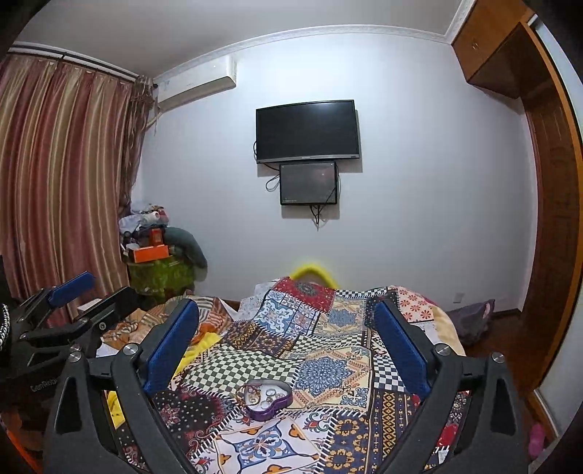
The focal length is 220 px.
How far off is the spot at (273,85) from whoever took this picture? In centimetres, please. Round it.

149

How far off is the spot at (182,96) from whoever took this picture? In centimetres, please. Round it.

163

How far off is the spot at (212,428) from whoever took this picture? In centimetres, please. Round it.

29

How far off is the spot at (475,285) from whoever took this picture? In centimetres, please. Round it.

131

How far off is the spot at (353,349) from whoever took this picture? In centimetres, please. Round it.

51

